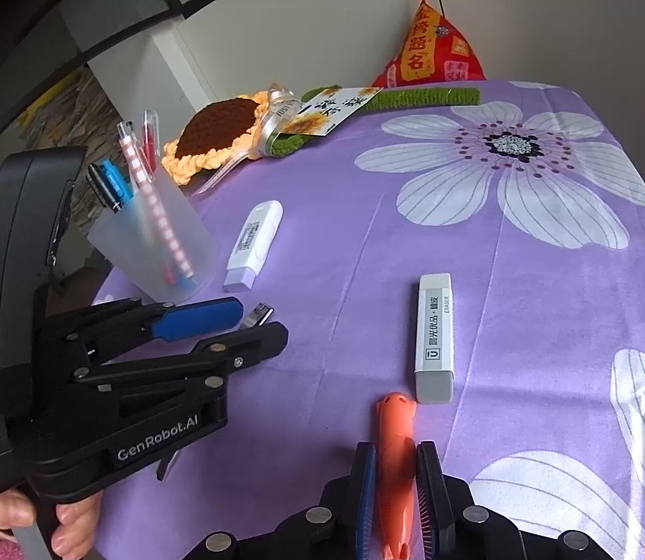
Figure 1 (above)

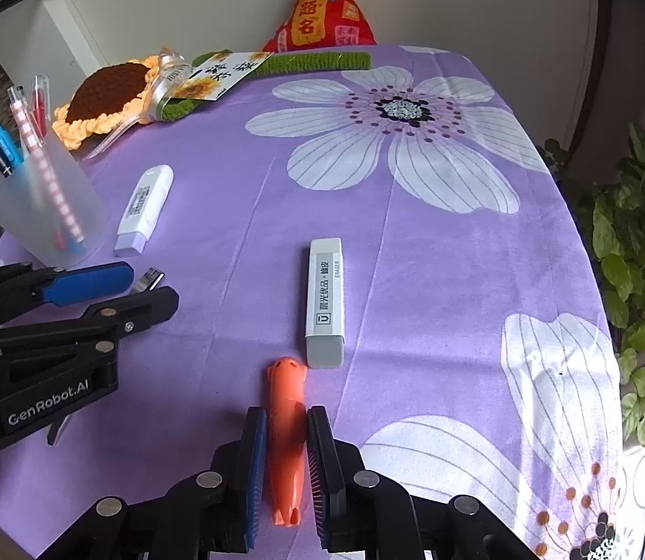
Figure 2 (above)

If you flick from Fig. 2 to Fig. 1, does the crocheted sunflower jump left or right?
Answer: Right.
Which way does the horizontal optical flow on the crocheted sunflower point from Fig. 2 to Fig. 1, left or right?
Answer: Right.
